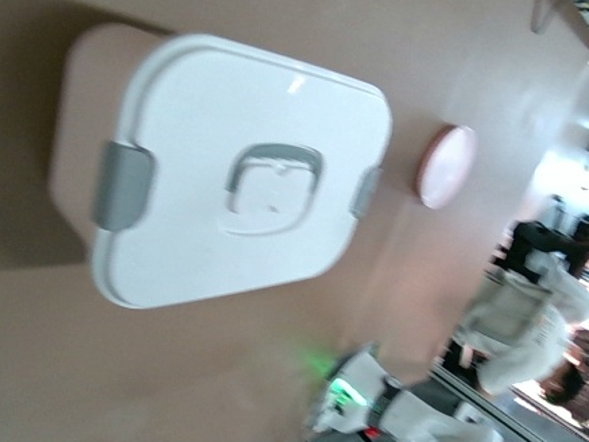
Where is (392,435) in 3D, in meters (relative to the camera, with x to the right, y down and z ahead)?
(0.216, 0.474, 1.102)

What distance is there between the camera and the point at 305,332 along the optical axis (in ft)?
3.305

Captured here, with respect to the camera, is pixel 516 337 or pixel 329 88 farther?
pixel 516 337

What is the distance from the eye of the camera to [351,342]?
118.3cm

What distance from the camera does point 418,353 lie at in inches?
62.74

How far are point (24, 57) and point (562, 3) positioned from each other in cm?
113.3

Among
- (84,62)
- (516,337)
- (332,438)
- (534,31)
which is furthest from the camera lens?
(516,337)

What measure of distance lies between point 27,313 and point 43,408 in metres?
0.149

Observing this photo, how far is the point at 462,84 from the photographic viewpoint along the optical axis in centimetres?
100.1

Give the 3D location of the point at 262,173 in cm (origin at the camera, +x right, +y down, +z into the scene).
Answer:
(-2.8, -4.2, 48.1)

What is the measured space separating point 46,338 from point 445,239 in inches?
38.21

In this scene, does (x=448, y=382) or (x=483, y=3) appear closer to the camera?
(x=483, y=3)

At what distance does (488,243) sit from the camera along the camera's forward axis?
157.8 centimetres

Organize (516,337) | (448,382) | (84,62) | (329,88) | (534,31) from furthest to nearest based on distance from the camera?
(516,337), (448,382), (534,31), (329,88), (84,62)

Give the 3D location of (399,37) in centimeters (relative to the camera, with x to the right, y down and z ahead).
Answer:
(15.9, -27.5, 79.2)

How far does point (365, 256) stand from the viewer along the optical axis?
104.2 centimetres

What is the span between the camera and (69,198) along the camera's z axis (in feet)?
1.558

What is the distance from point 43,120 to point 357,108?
0.948 feet

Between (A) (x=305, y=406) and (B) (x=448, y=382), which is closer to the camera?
(A) (x=305, y=406)

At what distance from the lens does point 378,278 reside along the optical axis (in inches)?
44.32

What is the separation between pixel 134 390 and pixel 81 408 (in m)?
0.075

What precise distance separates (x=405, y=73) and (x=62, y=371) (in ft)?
2.139

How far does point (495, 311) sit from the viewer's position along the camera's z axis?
248.0 cm
